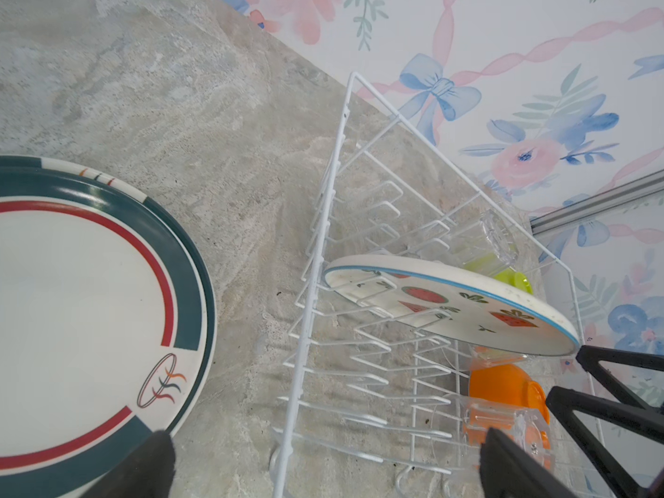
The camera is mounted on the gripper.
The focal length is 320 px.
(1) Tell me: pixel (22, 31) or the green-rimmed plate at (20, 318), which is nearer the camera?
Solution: green-rimmed plate at (20, 318)
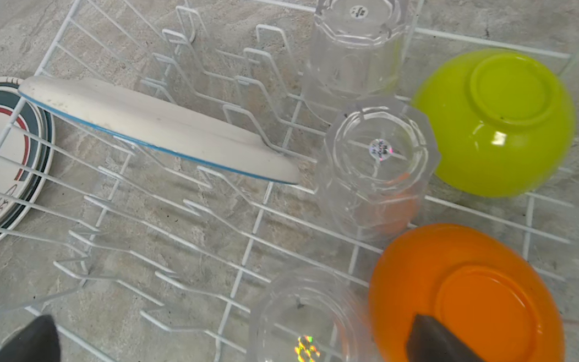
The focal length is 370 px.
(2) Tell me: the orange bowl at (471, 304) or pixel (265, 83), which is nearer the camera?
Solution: orange bowl at (471, 304)
